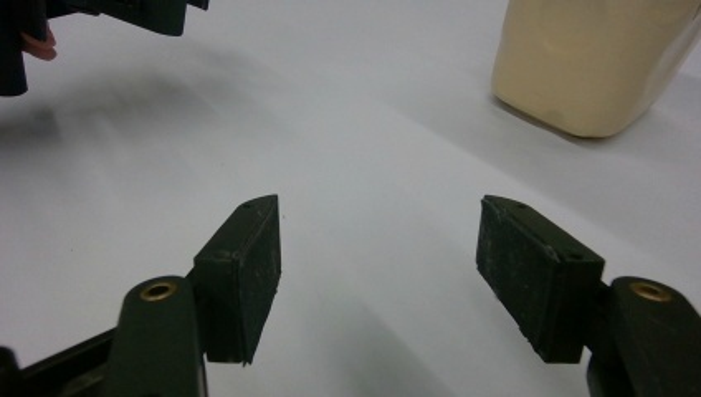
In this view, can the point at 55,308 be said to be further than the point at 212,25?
No

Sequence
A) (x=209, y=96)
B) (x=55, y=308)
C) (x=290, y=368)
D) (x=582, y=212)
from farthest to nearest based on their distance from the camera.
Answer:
(x=209, y=96) → (x=582, y=212) → (x=55, y=308) → (x=290, y=368)

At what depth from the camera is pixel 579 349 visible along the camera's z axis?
0.07m

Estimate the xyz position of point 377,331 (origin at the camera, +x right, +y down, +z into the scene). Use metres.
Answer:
(0.011, 0.051, 0.137)

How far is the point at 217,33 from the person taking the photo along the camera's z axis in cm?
34.7

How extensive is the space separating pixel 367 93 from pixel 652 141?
17.4 cm

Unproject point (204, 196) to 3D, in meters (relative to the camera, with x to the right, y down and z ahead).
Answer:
(-0.078, -0.001, 0.193)

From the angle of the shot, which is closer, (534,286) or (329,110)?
(534,286)

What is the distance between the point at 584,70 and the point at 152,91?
28.7cm

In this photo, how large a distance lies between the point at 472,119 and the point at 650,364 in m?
0.20

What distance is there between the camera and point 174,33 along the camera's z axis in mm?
190

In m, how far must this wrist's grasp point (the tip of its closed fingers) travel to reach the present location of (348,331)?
0.05

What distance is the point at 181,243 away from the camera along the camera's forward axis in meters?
0.17

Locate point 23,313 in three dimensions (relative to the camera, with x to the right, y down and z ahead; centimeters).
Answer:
(-13.7, 4.9, 15.0)

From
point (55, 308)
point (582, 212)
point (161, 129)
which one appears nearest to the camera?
point (55, 308)

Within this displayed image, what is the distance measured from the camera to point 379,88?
0.856ft

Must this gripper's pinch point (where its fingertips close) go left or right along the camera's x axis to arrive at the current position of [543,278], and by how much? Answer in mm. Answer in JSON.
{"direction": "right", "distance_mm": 30}

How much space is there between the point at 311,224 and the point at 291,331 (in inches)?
2.12

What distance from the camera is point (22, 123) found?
0.25m

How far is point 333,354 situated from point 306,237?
57 mm

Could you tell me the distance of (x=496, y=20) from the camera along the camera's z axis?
0.34m

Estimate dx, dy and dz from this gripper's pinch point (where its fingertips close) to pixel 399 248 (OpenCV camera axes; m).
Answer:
(0.014, 0.017, 0.050)

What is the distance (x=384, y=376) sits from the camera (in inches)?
4.95

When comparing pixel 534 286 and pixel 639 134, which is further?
pixel 639 134

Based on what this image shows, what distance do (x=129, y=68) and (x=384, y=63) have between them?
0.711ft

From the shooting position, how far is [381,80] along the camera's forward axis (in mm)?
270

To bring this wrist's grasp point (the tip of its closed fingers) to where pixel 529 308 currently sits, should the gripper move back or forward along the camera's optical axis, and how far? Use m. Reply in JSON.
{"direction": "back", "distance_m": 0.036}
